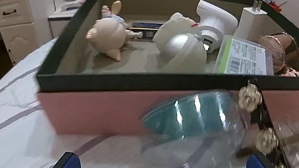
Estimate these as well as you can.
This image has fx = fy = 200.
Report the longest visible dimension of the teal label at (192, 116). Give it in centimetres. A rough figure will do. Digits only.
6
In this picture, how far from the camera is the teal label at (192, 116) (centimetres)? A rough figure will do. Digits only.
12
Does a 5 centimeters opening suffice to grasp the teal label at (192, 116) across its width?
yep
